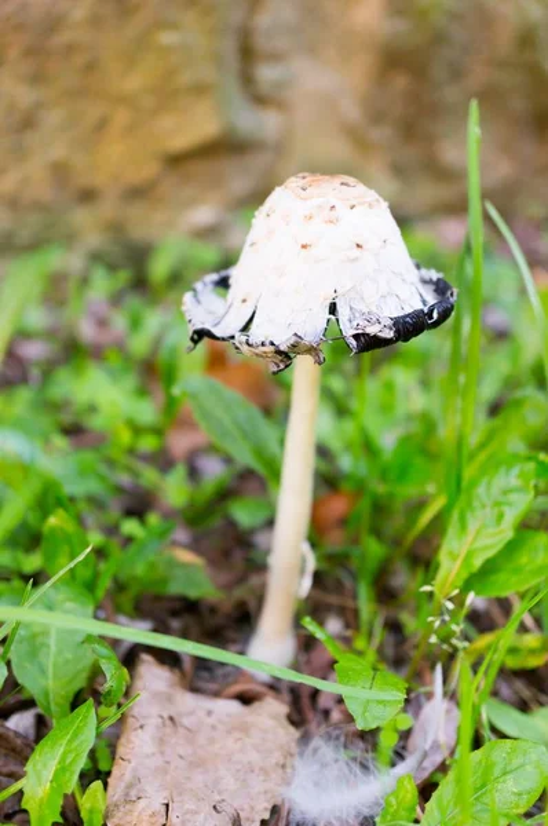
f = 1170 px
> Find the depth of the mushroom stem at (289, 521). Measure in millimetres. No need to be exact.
371
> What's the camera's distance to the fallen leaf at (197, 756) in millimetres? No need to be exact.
331
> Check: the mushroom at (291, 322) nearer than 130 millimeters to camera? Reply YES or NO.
NO
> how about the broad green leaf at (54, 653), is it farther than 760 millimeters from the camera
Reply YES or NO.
NO
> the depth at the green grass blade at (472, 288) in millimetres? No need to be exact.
361
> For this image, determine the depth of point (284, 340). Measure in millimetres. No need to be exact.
310
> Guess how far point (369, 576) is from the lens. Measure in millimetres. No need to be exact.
409
